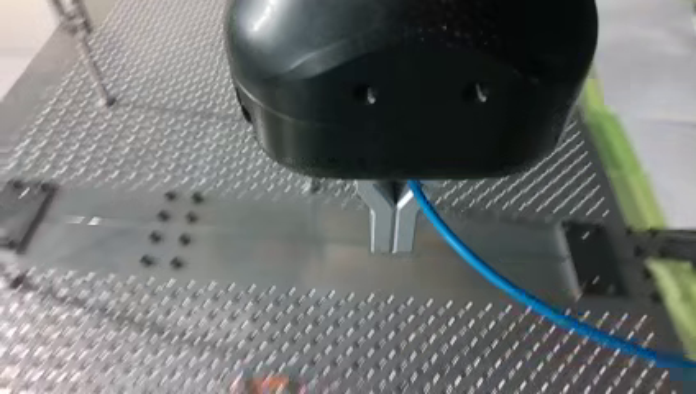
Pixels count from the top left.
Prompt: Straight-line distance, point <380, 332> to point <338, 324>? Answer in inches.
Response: about 1.6 in

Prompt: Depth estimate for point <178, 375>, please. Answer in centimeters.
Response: about 44.2 cm

